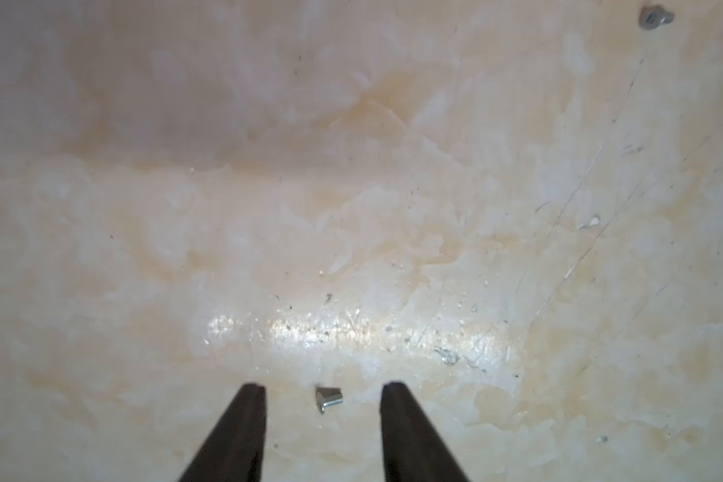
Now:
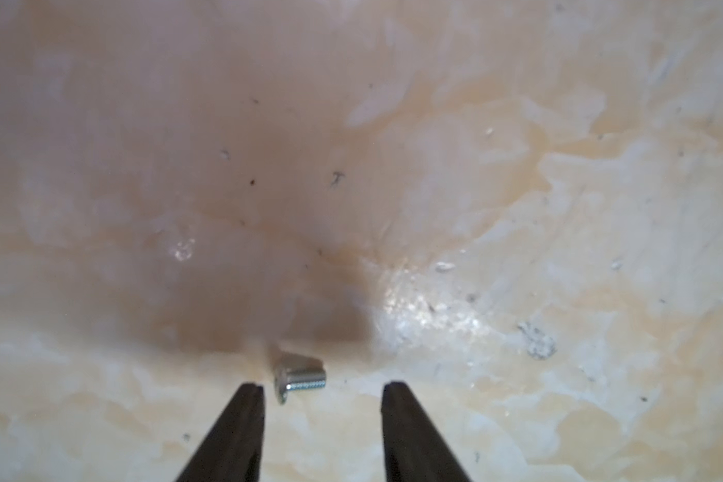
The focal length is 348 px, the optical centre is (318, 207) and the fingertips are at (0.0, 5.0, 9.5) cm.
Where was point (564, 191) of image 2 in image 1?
[436, 280]
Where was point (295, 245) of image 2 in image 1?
[314, 333]
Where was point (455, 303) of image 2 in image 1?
[399, 345]
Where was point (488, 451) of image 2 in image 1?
[441, 423]
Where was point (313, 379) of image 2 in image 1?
[336, 398]
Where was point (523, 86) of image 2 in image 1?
[403, 241]
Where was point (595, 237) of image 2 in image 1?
[459, 298]
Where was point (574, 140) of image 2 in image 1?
[433, 257]
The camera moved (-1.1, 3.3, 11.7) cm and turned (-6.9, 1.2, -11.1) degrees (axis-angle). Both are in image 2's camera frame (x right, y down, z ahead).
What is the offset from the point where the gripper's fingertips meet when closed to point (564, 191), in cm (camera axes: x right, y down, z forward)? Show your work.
Match in image 1: (436, 280)
Lens distortion: small
Corrected for the turn = (436, 280) rotated by (6.9, -1.2, 11.1) degrees = (414, 257)
Parallax in x = 414 - 564 = -150 px
Pixels from centre = 414 - 318 = 96 px
Depth = (focal length · move right - pixels from centre · move ahead) / parallax = (348 · (-1.1) - 96 · 11.7) / (-150) = (-382.8 - 1123.2) / (-150) = -1506 / (-150) = 10.0 cm
Right of the camera = (x - centre x) · depth / focal length = (564 - 318) · 10.0 / 348 = 7.1 cm
Down from the camera = (y - centre y) · depth / focal length = (191 - 207) · 10.0 / 348 = -0.5 cm
From the fingertips = (right, down, depth) - fingertips = (7.1, -0.5, 10.0) - (0.0, 5.0, 9.5) = (7.1, -5.5, 0.5) cm
Is that point where the fingertips would close? no
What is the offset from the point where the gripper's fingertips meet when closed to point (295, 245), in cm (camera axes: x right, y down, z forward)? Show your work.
Match in image 1: (314, 333)
Lens distortion: small, but non-square pixels can throw off triangulation
Depth ≈ 10.2 cm
Right of the camera = (x - centre x) · depth / focal length = (295 - 318) · 10.2 / 348 = -0.7 cm
Down from the camera = (y - centre y) · depth / focal length = (245 - 207) · 10.2 / 348 = 1.1 cm
From the fingertips = (right, down, depth) - fingertips = (-0.7, 1.1, 10.2) - (0.0, 5.0, 9.5) = (-0.7, -3.9, 0.7) cm
Is that point where the fingertips would close? no
